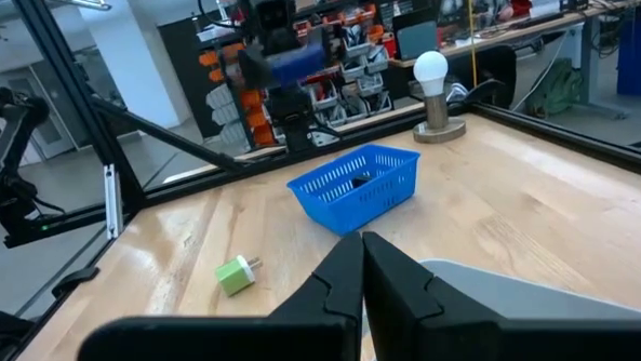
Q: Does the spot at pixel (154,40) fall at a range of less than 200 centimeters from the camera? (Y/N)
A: N
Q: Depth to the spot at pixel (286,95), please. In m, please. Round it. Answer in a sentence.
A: The spot at pixel (286,95) is at a depth of 0.68 meters.
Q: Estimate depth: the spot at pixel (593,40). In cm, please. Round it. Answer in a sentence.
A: The spot at pixel (593,40) is at a depth of 233 centimeters.
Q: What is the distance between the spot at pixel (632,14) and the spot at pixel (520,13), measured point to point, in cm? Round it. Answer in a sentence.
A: A string stretched from the spot at pixel (632,14) to the spot at pixel (520,13) would measure 70 centimeters.
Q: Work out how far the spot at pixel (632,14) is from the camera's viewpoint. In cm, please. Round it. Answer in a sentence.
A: In camera coordinates, the spot at pixel (632,14) has a depth of 235 centimeters.
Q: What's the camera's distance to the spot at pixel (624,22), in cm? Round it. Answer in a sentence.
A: Relative to the camera, the spot at pixel (624,22) sits at a depth of 243 centimeters.
